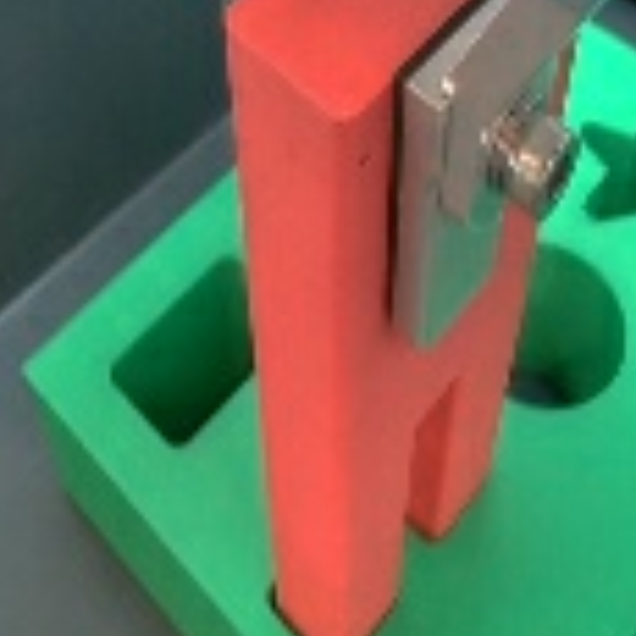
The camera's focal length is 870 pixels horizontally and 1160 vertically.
Q1. Report the depth value at the point at [107, 406].
A1. 0.253 m

Q2. Answer this for the image: the point at [312, 268] closer to the camera than the point at [517, 456]? (yes/no)
A2. yes

Q3. Depth difference? the point at [168, 41] vs. the point at [605, 533].
A3. 0.137 m

Q4. The point at [13, 633] or the point at [74, 163], farther from camera?
A4. the point at [74, 163]

Q5. Compute the norm of the vector from the point at [107, 406] to the point at [74, 163].
A5. 0.119 m

Q6. The point at [605, 533] from the point at [168, 41], distance?
A6. 0.234 m

